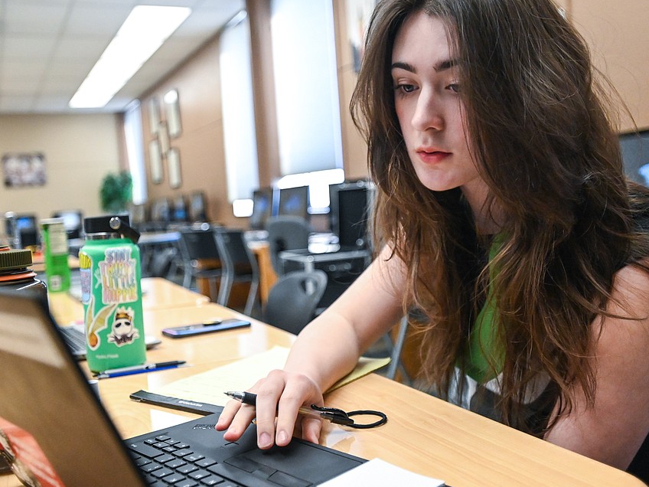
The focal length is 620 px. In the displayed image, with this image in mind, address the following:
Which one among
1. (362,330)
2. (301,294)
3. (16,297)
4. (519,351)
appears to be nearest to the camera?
(16,297)

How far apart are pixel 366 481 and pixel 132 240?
26.5 inches

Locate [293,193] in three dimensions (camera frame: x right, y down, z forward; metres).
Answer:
(-0.27, -0.42, 5.18)

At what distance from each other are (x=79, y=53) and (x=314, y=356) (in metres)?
7.40

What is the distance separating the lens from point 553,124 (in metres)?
0.92

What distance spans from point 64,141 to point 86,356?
1127 cm

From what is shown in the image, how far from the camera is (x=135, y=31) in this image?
6755 mm

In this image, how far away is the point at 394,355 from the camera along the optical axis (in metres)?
2.04

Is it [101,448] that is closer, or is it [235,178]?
[101,448]

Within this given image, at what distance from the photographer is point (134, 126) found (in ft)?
36.5

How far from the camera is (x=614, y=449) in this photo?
2.68 ft

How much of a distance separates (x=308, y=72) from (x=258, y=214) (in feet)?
4.62

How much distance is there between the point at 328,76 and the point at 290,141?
3.00 ft

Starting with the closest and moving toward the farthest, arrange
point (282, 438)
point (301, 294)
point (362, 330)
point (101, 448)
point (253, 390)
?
point (101, 448), point (282, 438), point (253, 390), point (362, 330), point (301, 294)

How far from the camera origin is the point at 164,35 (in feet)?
23.0

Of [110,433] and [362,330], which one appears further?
[362,330]

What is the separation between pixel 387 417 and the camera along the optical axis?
2.70 ft

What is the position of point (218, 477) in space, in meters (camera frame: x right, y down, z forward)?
(-0.10, 0.23, 0.59)

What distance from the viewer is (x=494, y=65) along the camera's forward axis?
0.92 metres

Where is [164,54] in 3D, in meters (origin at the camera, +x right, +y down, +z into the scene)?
(-2.05, -2.42, 7.77)

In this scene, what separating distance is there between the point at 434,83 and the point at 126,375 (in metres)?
0.72

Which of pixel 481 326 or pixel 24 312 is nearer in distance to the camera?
pixel 24 312

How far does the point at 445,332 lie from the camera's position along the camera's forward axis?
1135 millimetres
